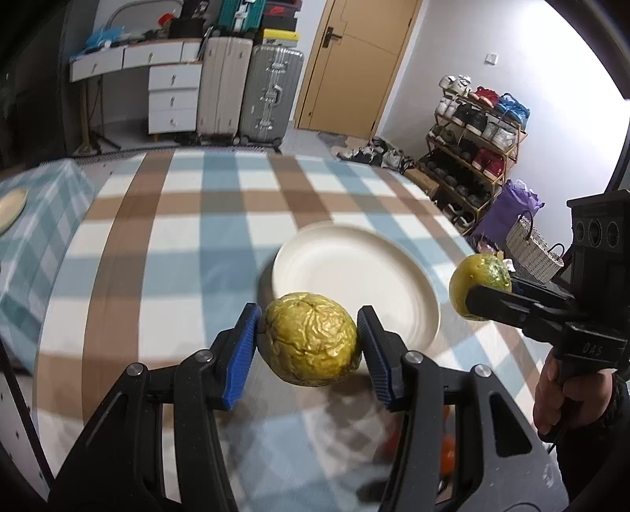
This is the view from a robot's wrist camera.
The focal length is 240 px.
Input: Distance of the plate @ (354, 271) from the lens, in centimeters?
Output: 29.7 centimeters
Input: Distance of the wrinkled yellow fruit @ (310, 338) from the lens, in centimeters?
Output: 9.4 centimeters
Input: Distance of the worktop @ (157, 275) from the lens, in centimeters?
Output: 22.3 centimeters
